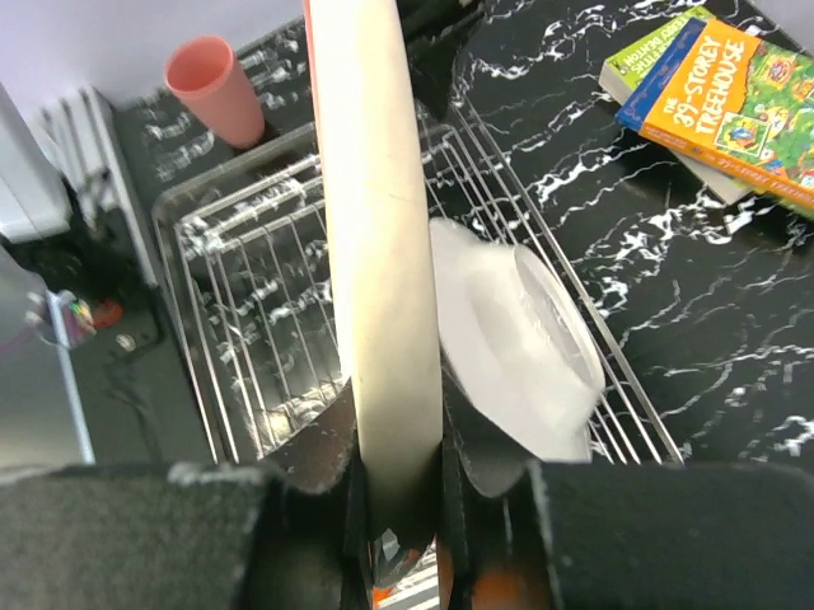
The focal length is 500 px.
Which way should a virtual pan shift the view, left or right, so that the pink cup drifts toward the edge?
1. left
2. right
2.
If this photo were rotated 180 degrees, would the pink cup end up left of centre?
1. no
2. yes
1.
